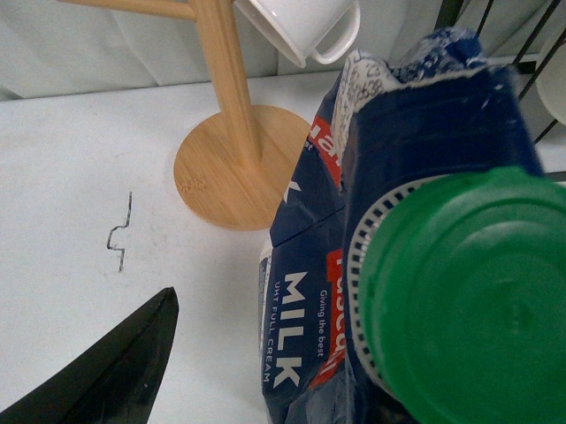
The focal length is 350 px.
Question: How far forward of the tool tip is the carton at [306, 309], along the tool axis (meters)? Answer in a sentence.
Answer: Ignoring sideways offset, the carton at [306, 309] is ahead of the fingertips along the gripper's pointing direction by 0.009m.

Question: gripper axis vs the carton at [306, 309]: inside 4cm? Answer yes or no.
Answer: Yes

